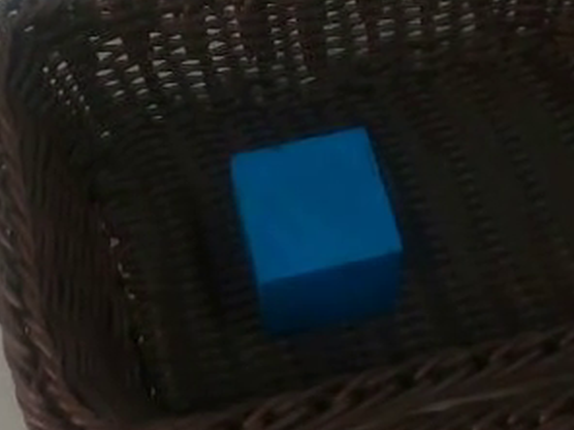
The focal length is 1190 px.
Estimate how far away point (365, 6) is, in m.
0.469
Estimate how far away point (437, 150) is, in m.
0.476
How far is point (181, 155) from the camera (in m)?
0.468
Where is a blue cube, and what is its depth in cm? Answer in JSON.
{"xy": [315, 229], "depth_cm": 39.4}
